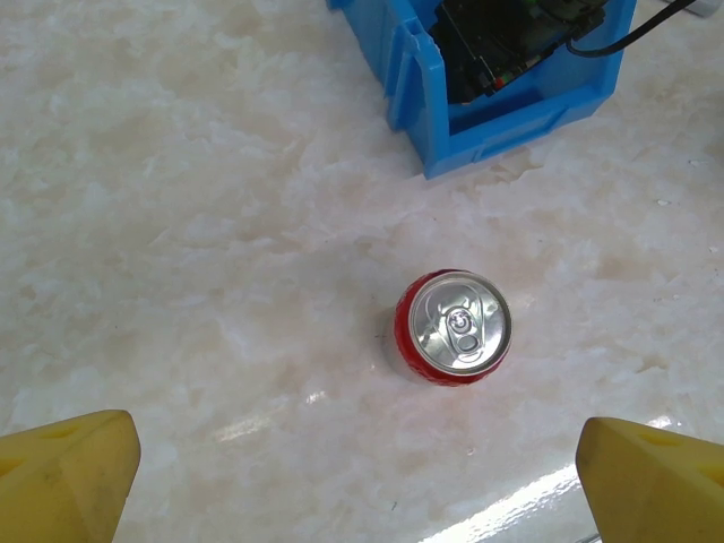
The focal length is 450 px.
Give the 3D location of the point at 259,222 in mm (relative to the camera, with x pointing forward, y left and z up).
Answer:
(362, 77, 43)

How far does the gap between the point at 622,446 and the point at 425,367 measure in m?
0.151

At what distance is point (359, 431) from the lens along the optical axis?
0.327m

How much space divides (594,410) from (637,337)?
0.068m

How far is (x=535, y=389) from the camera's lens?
33.7cm

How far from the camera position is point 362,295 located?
1.148ft

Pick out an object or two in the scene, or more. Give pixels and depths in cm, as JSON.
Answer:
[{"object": "red soda can", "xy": [453, 328], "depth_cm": 23.1}]

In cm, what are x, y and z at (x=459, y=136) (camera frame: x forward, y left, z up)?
(32.1, -7.6, 10.0)

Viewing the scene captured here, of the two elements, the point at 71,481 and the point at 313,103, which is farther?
the point at 313,103

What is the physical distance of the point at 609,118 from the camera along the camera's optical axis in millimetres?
392

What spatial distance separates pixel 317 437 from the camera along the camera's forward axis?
325 millimetres

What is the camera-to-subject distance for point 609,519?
84 mm

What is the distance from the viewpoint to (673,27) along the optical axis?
0.416m

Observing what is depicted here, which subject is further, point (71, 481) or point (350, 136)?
point (350, 136)

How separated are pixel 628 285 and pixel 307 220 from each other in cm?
26.6

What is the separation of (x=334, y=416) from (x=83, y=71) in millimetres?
368

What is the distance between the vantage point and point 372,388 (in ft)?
1.096

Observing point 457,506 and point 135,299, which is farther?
point 135,299
